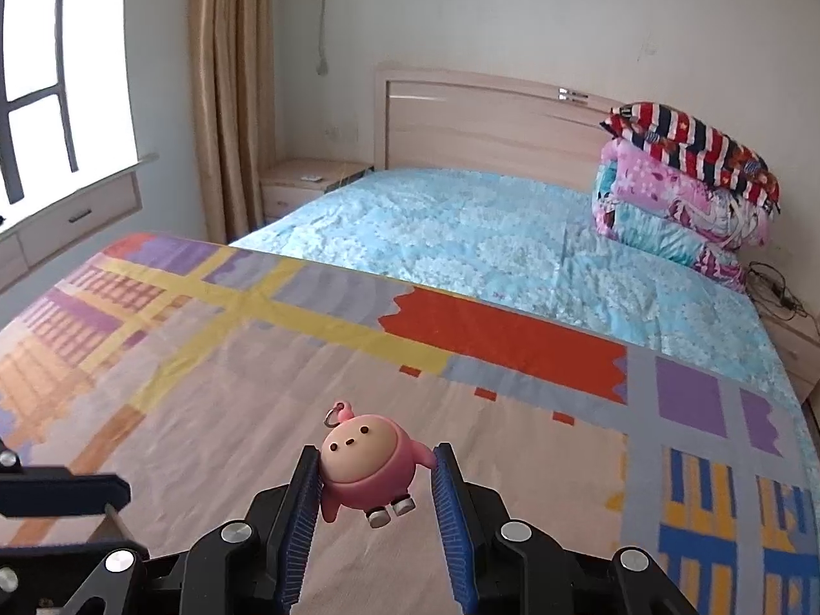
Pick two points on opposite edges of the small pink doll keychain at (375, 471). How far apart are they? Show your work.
Actual span ≈ 3.0 cm
Opposite edges: (367, 518), (385, 416)
Apparent span = √((385 − 367)² + (518 − 416)²) = 104 px
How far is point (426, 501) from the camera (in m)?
0.186
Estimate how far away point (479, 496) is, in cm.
9.4
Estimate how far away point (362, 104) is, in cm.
164.3
